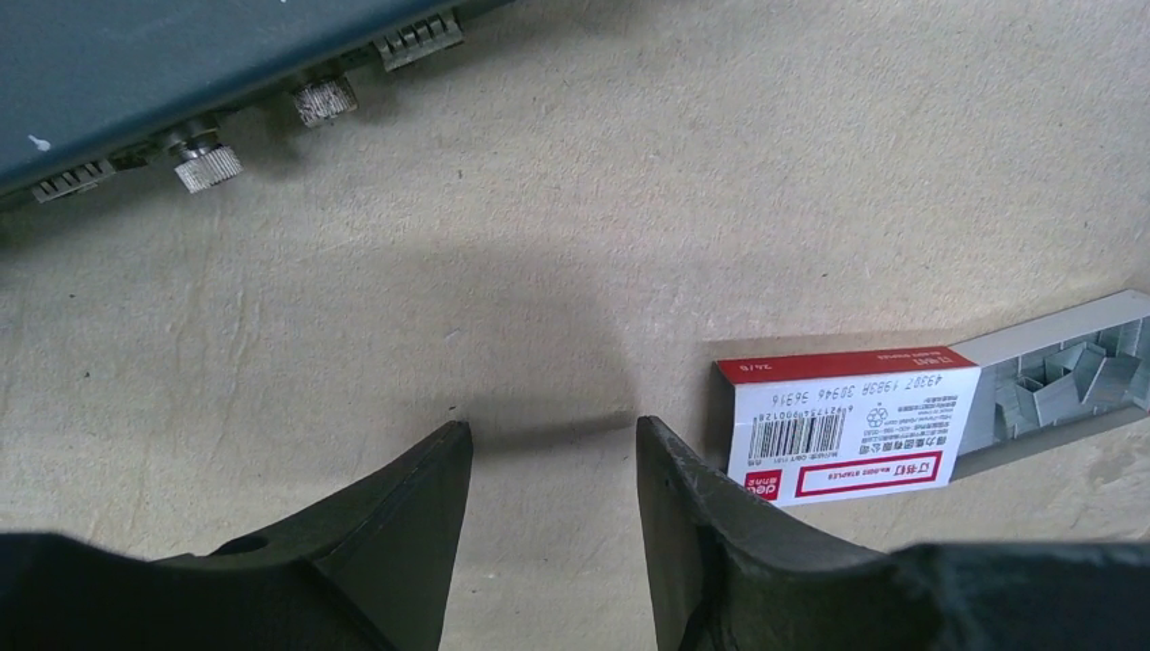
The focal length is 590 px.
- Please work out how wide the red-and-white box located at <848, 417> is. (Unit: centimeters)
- 4.0 centimeters
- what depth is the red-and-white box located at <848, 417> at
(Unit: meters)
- 0.148 meters
